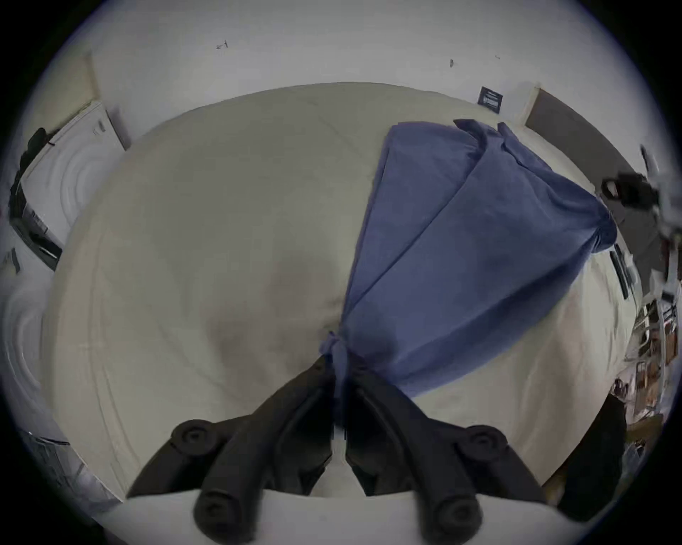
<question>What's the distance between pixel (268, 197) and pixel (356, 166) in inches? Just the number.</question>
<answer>4.2</answer>
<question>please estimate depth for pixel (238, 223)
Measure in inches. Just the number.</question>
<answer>6.7</answer>
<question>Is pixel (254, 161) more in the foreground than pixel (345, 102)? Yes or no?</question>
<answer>Yes</answer>
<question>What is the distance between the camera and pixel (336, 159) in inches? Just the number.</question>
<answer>8.6</answer>
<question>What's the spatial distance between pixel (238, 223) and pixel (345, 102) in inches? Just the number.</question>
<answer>16.4</answer>
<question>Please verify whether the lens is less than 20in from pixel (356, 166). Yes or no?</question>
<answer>Yes</answer>
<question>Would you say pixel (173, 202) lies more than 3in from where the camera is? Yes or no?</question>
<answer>Yes</answer>
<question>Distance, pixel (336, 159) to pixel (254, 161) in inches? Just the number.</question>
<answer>4.2</answer>
